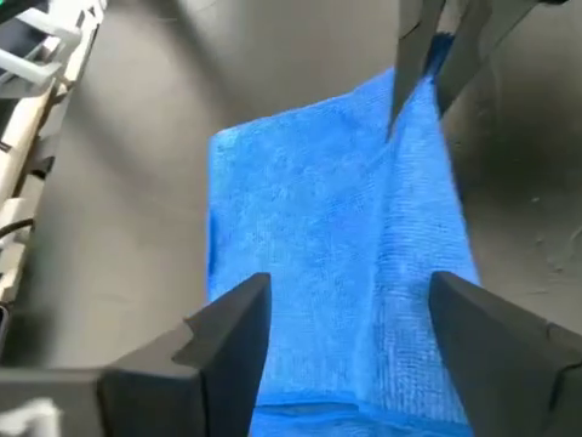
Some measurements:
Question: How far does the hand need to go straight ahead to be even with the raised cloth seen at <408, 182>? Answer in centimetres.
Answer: About 3.1 centimetres.

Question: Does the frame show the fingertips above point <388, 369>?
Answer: Yes.

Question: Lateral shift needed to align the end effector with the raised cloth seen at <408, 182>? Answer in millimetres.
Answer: About 21 millimetres right, I think.

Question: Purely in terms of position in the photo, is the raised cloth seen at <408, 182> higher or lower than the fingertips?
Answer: In the photo, the raised cloth seen at <408, 182> appears higher than the fingertips.

